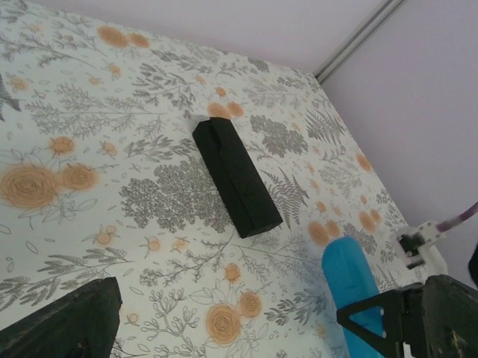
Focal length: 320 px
Q: In a top-bottom mirrored copy of this photo, which side shows the blue case located at (344, 264), right or left?
A: right
Q: If the goal is to get the blue case located at (344, 264) nearer the photo's vertical midline, should I tap its left or right side?
A: right
